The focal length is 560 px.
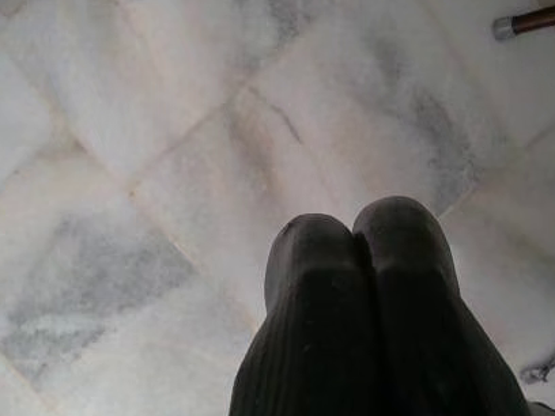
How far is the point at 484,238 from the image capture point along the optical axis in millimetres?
642

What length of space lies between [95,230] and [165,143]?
139mm

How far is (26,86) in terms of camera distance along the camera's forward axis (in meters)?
0.732

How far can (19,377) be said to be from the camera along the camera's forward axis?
70.4 centimetres

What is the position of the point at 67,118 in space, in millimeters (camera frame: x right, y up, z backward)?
(-266, 113, -721)

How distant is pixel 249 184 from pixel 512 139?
32.1 centimetres

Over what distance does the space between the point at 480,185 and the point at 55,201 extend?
1.726ft

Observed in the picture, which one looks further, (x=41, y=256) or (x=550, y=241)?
(x=41, y=256)

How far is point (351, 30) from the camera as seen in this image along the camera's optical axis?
2.243 ft

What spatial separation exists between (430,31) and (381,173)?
0.186m

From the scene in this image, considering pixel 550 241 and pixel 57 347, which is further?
pixel 57 347

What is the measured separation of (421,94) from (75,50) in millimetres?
442

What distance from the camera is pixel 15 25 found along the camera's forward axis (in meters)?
0.741

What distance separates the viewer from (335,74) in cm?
68.1

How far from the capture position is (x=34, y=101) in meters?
0.729

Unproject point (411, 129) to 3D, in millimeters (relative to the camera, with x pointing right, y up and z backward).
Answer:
(162, 95, -663)

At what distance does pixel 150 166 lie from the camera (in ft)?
2.303

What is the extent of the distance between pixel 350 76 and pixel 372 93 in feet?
0.111

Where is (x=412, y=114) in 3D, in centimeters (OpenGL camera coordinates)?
(16.4, 11.3, -66.4)

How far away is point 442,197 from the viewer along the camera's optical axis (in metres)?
0.651
